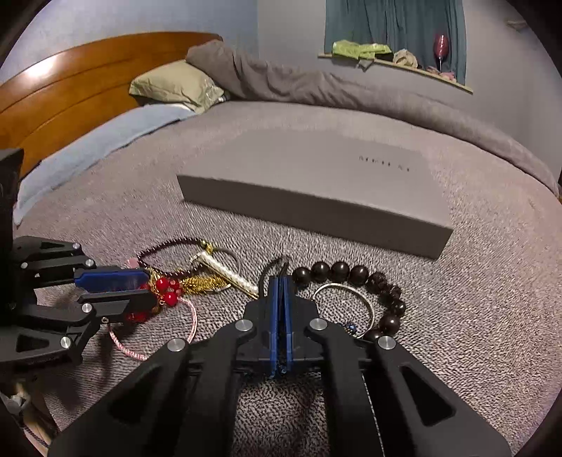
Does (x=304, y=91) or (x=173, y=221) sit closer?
(x=173, y=221)

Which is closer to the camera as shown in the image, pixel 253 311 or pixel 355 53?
pixel 253 311

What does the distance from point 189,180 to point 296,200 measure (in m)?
0.126

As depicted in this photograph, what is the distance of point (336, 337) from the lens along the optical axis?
0.071m

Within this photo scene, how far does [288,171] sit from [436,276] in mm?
167

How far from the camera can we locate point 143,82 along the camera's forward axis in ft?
2.268

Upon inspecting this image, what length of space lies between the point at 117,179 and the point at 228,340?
40.0cm

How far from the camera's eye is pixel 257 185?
0.190 meters

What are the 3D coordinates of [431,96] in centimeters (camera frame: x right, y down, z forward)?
(147.6, -129.7, 139.5)

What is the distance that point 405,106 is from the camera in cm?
56.9

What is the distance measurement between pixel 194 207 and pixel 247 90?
2.740 ft

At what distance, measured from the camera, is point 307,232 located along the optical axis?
7.55 inches

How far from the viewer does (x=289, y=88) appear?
2.425ft

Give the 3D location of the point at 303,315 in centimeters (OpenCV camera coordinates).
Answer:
(1.1, 3.7, 8.8)

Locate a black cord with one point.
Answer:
(265, 272)

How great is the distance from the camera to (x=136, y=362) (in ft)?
0.319

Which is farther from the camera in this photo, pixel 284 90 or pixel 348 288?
pixel 284 90

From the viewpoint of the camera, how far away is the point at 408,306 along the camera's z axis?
0.124 m
